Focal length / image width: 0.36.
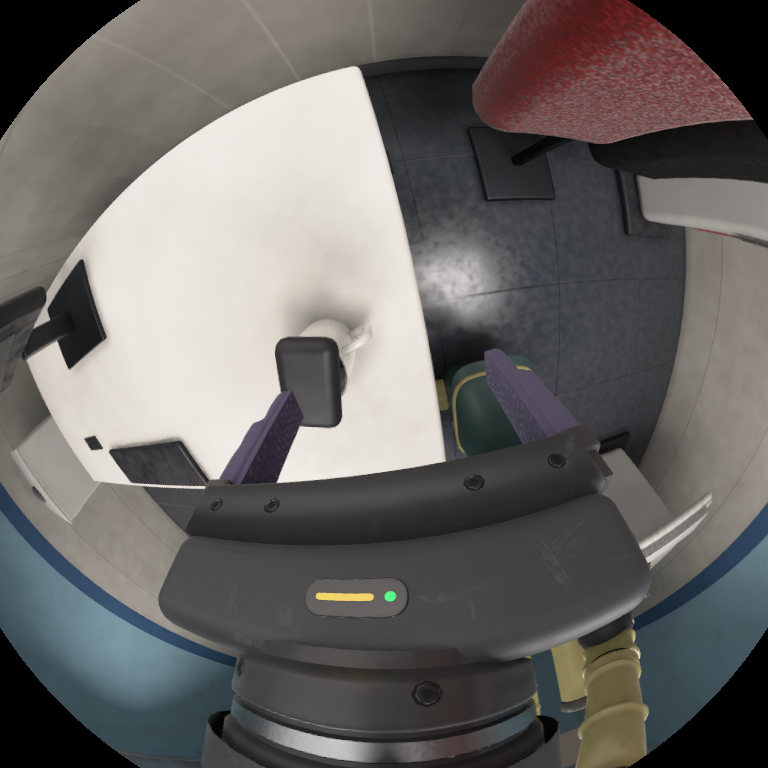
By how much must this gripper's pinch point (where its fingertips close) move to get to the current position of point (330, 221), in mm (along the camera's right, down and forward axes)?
(-71, -211, 153)

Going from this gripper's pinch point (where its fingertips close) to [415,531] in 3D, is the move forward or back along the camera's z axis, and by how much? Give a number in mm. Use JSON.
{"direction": "back", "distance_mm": 104}

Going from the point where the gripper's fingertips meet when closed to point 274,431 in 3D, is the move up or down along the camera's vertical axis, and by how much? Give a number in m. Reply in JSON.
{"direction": "down", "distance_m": 0.022}

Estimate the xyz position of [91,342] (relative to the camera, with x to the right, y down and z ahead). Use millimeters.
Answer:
(-668, -95, 363)

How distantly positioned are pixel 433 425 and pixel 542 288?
0.98 metres

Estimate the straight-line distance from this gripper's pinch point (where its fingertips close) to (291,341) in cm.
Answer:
15.2

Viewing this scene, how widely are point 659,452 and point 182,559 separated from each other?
2663 mm

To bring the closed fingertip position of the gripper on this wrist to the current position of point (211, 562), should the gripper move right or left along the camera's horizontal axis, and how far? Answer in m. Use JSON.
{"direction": "left", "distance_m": 0.043}

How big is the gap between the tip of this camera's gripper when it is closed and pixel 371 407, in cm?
28.9

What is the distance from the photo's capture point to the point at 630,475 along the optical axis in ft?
3.82

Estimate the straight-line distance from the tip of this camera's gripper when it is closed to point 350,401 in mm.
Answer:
288

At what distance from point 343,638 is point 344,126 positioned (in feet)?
1.41

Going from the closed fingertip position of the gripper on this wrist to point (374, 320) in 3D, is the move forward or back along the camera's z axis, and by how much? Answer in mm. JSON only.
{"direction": "forward", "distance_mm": 218}

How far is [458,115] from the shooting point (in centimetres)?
68.7

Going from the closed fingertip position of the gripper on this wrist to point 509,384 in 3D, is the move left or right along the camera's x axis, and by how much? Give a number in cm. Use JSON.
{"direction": "right", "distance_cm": 5.1}

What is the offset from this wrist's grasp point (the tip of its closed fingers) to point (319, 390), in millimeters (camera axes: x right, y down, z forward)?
(-70, 6, 128)

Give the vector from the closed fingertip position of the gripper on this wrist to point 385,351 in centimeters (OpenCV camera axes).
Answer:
(0.0, -4.8, 24.0)

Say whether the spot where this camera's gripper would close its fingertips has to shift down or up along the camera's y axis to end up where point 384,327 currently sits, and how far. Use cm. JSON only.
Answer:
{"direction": "up", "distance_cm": 8.0}

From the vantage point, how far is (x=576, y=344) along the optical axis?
44.97 inches

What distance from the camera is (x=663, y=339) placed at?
1.08 metres
